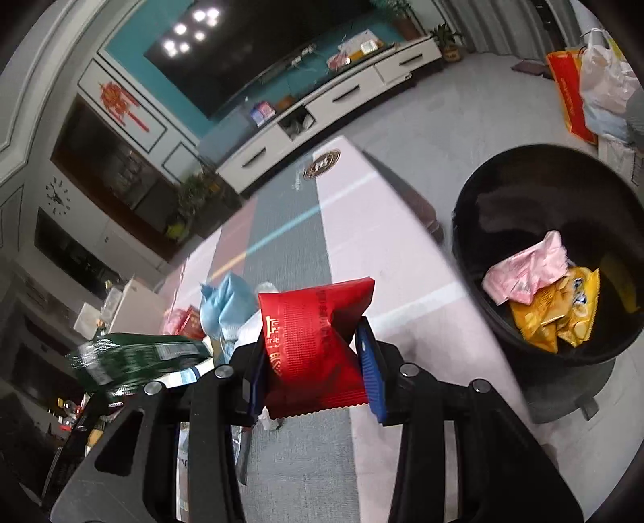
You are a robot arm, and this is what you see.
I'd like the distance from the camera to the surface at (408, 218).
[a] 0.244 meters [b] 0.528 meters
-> a
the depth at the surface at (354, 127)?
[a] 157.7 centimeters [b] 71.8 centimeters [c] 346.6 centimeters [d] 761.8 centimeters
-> a
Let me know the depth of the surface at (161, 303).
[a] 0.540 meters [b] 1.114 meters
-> a
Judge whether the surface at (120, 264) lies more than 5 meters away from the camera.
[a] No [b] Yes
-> a
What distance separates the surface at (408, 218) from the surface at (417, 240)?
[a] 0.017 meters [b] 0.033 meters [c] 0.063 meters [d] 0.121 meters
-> b
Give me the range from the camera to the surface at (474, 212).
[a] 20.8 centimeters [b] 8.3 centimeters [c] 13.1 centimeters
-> a
